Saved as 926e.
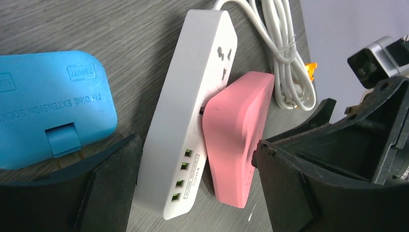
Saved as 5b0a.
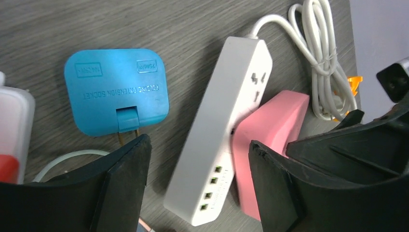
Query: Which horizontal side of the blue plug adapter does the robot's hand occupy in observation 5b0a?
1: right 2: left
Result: 1
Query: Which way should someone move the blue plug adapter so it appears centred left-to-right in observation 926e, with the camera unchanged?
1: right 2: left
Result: 1
